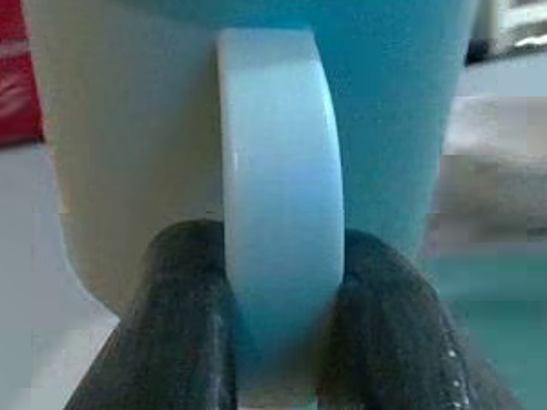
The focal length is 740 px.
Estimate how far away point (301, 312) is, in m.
0.081
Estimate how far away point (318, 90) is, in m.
0.084
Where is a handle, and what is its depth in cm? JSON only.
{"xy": [279, 212], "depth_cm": 7.9}
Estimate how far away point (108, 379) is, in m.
0.068
